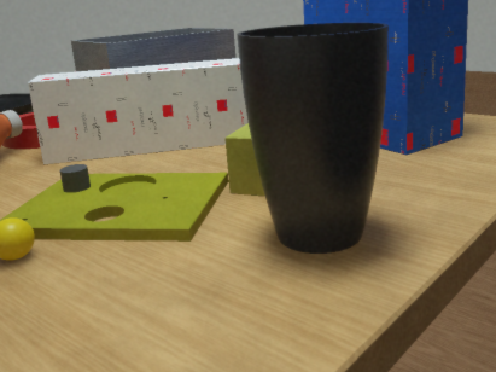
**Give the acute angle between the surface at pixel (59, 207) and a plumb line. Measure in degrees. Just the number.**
90

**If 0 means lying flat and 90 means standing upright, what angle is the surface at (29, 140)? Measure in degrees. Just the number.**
90

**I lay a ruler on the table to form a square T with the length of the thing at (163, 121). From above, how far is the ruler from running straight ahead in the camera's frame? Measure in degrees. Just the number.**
8

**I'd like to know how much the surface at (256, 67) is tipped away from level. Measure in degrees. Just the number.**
89

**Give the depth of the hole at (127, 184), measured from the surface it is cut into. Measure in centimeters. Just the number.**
0.6

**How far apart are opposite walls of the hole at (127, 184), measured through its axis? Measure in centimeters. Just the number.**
4.8

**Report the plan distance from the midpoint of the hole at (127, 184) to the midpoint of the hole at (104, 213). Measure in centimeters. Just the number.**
6.0

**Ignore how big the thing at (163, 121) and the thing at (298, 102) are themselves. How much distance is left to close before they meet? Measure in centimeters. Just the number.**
19.9

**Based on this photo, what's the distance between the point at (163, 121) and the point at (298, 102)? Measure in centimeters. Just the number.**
30.2

